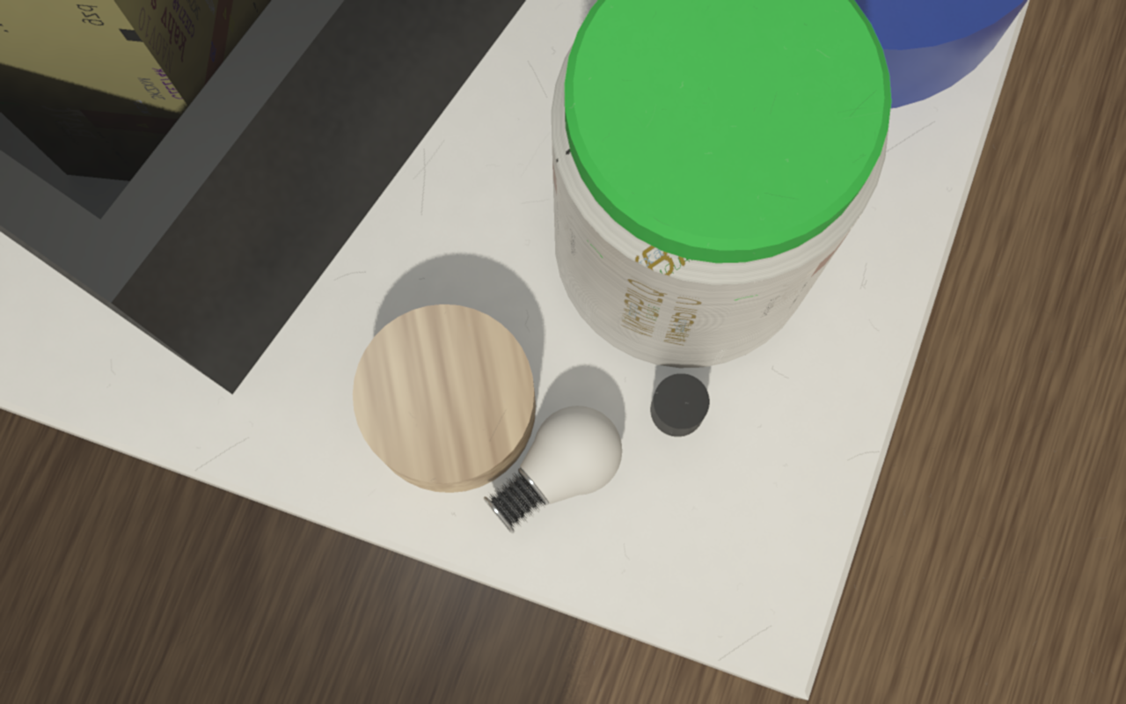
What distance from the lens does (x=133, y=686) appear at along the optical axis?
1.29m

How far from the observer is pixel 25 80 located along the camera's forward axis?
371 mm

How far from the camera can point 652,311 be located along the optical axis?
0.38 meters

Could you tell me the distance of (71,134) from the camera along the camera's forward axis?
41.1 cm

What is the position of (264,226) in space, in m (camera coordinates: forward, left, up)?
(0.380, 0.077, 0.032)

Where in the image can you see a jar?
[711,166]

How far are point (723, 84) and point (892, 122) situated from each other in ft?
0.49

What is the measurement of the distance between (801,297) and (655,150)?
92 mm

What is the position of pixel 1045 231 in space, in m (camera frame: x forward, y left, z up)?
(1.372, -0.452, 0.113)

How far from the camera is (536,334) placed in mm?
445

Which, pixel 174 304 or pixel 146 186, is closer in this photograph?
pixel 146 186

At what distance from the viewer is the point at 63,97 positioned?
1.249 ft

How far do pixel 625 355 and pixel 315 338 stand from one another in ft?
0.31

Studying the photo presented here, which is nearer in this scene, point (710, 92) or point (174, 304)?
point (710, 92)

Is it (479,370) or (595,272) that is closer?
(595,272)

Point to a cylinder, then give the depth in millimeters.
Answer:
[445, 398], 415 millimeters

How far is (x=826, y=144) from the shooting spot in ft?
1.05

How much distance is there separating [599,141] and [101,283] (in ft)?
0.38

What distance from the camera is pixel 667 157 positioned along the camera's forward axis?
321mm
